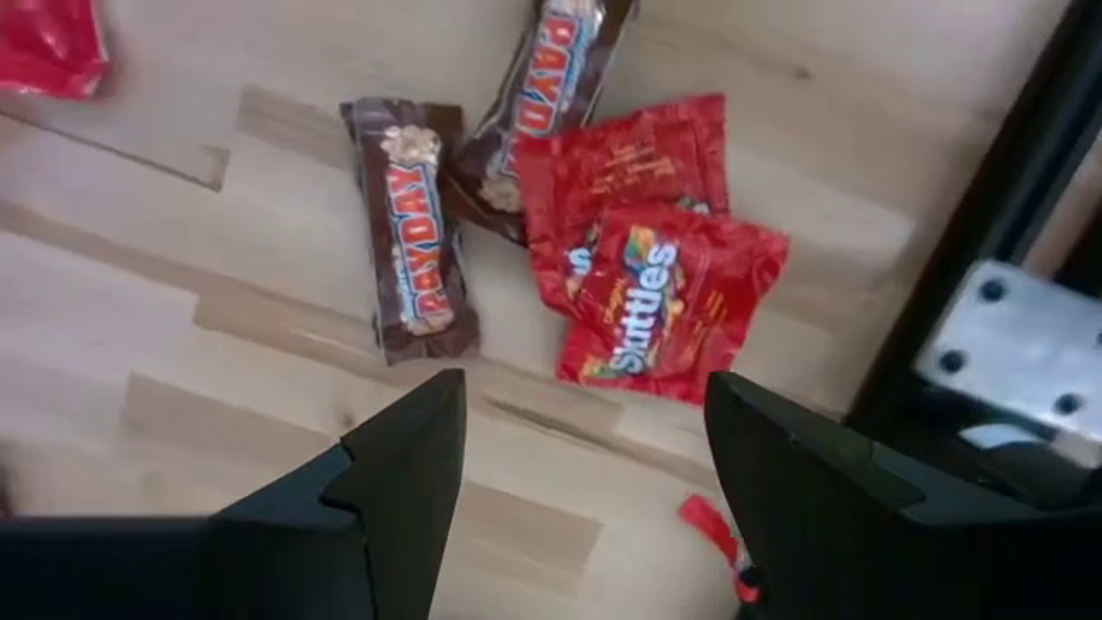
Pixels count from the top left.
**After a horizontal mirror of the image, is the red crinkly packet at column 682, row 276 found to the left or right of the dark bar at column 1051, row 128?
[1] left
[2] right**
[2] right

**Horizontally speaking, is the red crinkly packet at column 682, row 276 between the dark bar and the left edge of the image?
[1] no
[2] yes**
[2] yes

